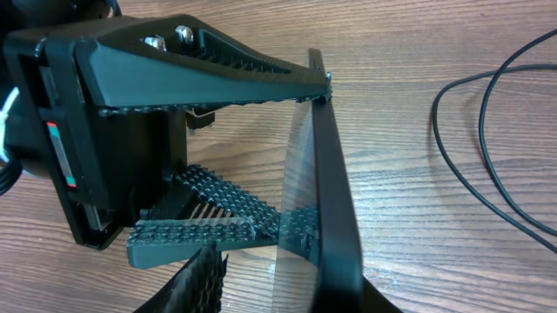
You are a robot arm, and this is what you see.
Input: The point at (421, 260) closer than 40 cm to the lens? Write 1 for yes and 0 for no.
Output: 1
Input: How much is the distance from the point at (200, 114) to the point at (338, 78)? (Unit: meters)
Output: 0.23 m
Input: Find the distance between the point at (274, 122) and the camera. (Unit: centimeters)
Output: 36 cm
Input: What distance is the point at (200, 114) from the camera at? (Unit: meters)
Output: 0.19 m
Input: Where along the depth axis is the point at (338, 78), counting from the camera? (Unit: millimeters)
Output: 372 mm
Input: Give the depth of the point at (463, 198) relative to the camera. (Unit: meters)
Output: 0.29 m
